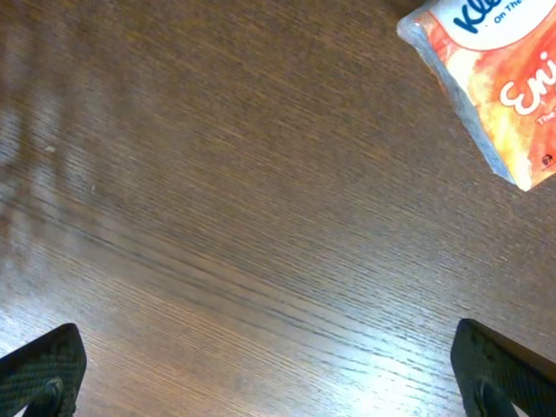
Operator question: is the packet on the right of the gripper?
Yes.
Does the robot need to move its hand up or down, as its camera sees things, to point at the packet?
Up.
